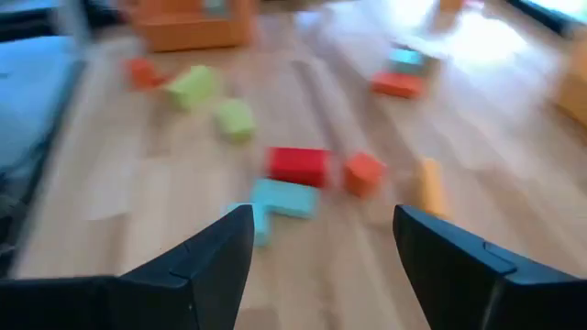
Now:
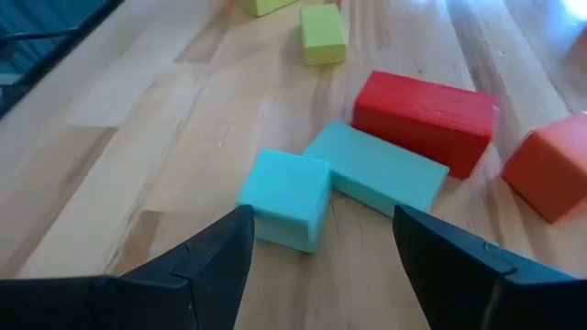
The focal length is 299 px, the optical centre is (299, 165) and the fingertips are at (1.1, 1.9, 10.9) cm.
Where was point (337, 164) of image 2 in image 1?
[269, 199]
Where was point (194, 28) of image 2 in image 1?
[140, 129]
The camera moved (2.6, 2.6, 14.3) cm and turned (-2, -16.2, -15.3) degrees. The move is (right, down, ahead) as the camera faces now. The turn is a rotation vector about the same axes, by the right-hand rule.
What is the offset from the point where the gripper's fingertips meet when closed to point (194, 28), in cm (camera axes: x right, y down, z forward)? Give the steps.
Same point in image 1: (140, 129)
Lens distortion: small
With the camera's turn undone = (140, 129) rotated by (2, 16.2, 15.3) degrees = (250, 96)
Parallax in y = 96 - 28 = 68 px
Pixels from centre = 96 - 165 = -69 px
Depth = (focal length * move down - pixels from centre * move ahead) / parallax = (299 * 2.6 - (-69) * 14.3) / 68 = (777.4 - (-986.7)) / 68 = 1764.1 / 68 = 25.9 cm
Right of the camera = (x - centre x) * depth / focal length = (194 - 299) * 25.9 / 299 = -9.1 cm
Down from the camera = (y - centre y) * depth / focal length = (28 - 165) * 25.9 / 299 = -11.9 cm
Offset = (right, down, depth) - fingertips = (-9.1, -11.9, 25.9) - (1.1, 1.9, 10.9) = (-10.2, -13.8, 15.0) cm
Would closing now pinch that exact spot? no
